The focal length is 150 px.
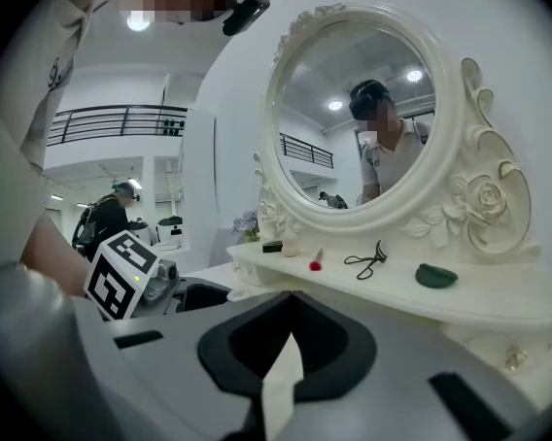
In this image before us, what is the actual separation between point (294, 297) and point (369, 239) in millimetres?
210

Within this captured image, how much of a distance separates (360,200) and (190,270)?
1.18 metres

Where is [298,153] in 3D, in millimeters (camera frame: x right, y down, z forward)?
(64, -194, 404)

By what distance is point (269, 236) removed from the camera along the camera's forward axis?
0.49 m

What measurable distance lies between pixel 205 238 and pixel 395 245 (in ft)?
3.85

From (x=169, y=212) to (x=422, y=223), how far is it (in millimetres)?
4493

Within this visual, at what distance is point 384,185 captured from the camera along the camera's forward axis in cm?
23.5

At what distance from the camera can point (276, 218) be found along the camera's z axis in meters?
0.44

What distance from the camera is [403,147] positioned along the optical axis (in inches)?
7.70

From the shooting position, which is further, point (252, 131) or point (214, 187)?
point (214, 187)

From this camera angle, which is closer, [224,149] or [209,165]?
[224,149]

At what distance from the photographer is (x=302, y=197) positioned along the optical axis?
0.38 meters

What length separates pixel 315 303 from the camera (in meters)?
0.08

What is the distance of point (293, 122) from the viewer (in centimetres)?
40.6

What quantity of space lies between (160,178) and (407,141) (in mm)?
4671

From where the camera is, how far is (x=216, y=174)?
1.14m

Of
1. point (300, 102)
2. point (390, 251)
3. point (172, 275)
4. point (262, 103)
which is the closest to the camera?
point (172, 275)

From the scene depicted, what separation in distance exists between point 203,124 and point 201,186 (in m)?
0.57

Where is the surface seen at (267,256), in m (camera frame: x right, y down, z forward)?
(-0.021, 0.088, 0.351)

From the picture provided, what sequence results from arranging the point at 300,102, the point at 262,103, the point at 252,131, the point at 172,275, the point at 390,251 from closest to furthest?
the point at 172,275
the point at 390,251
the point at 300,102
the point at 262,103
the point at 252,131

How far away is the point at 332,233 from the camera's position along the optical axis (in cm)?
29.3

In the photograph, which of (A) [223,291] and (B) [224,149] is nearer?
(A) [223,291]

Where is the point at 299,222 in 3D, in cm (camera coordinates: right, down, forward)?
(6.1, 0.6, 37.5)
